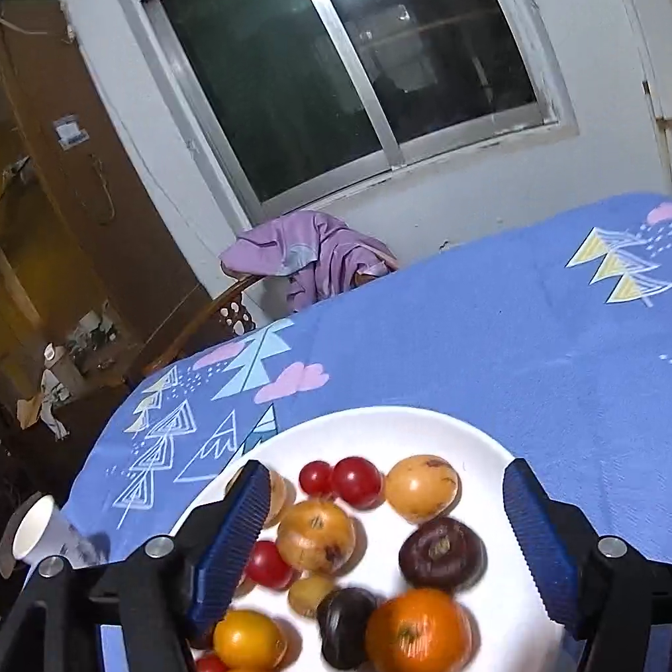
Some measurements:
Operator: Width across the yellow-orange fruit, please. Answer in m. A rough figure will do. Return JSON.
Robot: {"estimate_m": 0.04}
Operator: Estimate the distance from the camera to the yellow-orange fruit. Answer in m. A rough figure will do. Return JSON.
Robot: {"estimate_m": 0.21}
